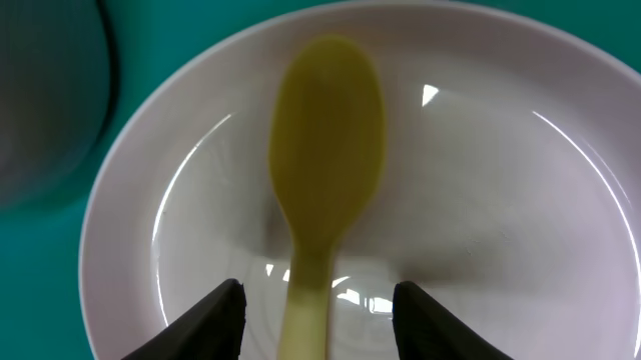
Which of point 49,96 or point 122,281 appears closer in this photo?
point 49,96

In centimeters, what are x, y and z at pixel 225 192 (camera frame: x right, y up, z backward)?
(-3.0, -0.4, -10.5)

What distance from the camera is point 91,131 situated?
4.24 inches

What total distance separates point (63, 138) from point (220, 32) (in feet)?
0.19

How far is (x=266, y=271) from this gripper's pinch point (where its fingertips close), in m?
0.02

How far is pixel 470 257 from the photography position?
100mm

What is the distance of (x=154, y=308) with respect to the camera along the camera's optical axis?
11.5 cm

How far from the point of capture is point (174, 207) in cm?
10.7

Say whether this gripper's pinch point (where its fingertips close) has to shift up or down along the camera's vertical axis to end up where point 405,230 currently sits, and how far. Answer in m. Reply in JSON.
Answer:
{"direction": "up", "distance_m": 0.019}

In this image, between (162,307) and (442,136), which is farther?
(162,307)

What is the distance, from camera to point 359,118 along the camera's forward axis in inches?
3.68

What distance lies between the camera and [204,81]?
0.09 m

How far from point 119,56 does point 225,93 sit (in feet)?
0.15

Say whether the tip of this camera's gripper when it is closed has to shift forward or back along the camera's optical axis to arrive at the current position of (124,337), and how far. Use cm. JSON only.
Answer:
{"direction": "forward", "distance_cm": 1.8}

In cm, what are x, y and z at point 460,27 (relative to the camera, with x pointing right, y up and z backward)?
(3.4, 3.6, -7.7)

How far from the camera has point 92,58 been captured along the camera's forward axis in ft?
0.33

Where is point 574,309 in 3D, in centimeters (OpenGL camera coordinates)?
(7.7, -3.9, -9.7)

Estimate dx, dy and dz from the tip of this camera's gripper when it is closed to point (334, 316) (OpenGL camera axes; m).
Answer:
(0.006, -0.013, -0.017)

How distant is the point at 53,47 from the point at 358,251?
103 millimetres

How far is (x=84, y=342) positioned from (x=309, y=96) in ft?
0.47

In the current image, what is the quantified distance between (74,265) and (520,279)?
16.3 cm

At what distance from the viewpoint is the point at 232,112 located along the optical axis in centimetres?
9.5

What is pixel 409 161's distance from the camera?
0.10 m

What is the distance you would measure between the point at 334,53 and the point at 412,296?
0.07 metres
